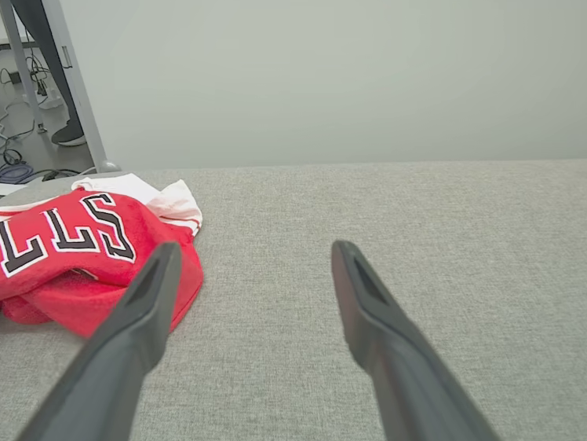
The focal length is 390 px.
So how far away from us is the surface at (410,29) in this picture, in centimetres? 58.9 cm from the camera.
How far is the surface at (313,341) away from the surface at (337,185), in centimetres? Roughly 20.6 cm.
So how far away from us is the surface at (147,238) in this picture, in centimetres? Approximately 28.0 cm.
how far between the surface at (236,169) and the surface at (147,238)
[centimetres] They're about 20.7 cm apart.
What's the distance to the surface at (337,185) from the camera position, in centimetres? Looks like 41.9 cm.
I'm checking: the surface at (236,169) further than 28 cm from the camera? Write 1 for yes and 0 for no. 1
